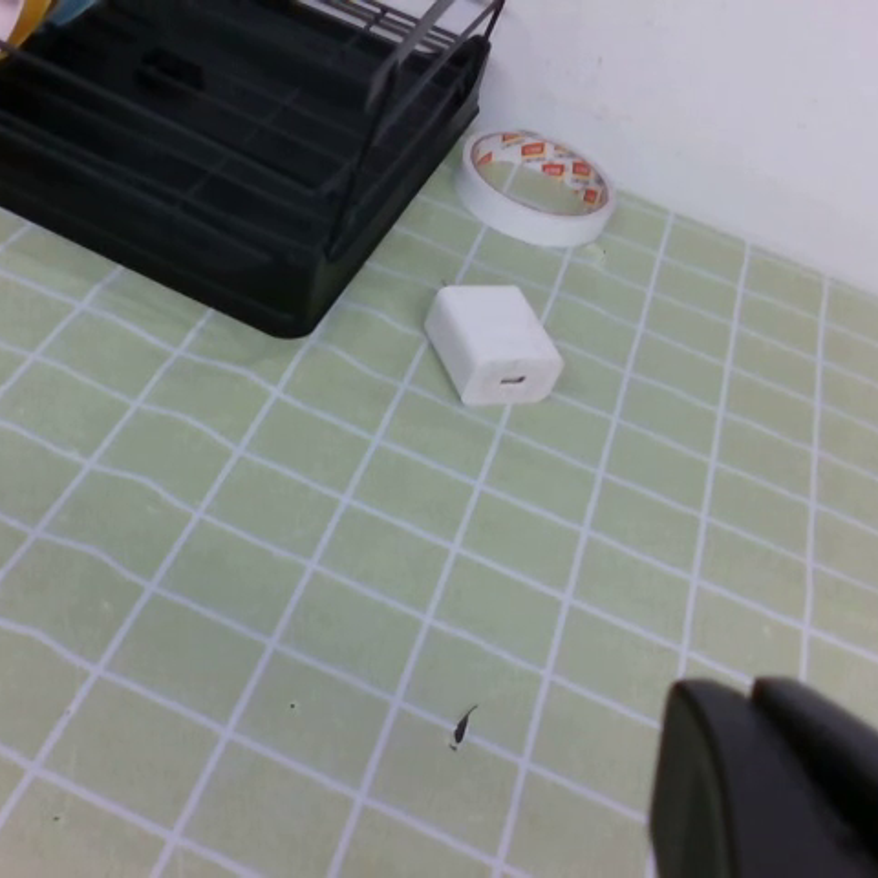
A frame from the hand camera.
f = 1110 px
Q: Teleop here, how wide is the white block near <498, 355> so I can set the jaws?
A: 4.8 cm.
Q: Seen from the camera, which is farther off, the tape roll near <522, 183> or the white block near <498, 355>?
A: The tape roll.
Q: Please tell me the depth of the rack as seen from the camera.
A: 59.2 cm.
